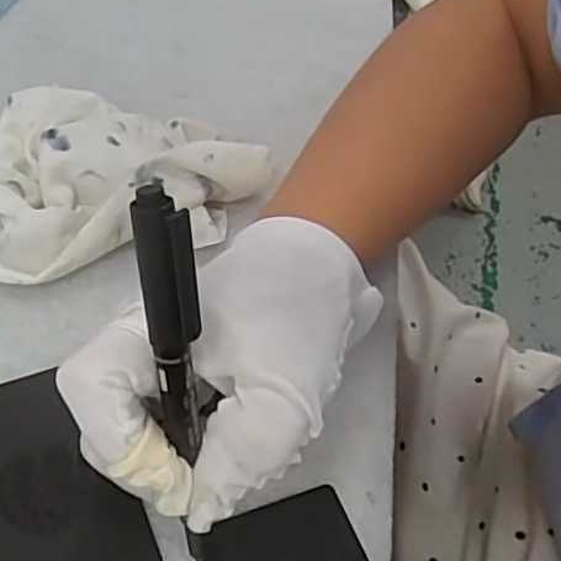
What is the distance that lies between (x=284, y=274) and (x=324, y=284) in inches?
0.70

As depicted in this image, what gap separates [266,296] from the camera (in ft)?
0.732

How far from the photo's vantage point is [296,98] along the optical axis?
39.3 cm

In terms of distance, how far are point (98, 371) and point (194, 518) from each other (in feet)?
0.170

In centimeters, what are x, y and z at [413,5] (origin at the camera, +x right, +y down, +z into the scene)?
(8.6, -18.5, 47.1)

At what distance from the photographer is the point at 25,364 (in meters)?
0.268

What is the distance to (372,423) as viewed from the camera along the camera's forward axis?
0.287 metres

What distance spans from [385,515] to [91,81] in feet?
0.854

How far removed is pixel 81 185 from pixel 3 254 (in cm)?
4.7

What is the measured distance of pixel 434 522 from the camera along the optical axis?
0.430m

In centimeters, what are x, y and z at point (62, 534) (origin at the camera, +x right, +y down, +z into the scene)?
(-7.5, 8.5, 23.4)

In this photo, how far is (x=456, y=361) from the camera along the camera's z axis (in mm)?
464

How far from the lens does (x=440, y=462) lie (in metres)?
0.443

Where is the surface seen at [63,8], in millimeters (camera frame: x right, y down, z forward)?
(-137, -172, 406)

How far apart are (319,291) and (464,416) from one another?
0.793ft

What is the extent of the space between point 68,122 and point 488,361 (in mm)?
301

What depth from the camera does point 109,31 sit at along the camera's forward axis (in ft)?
1.314

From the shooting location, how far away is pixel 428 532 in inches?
16.83
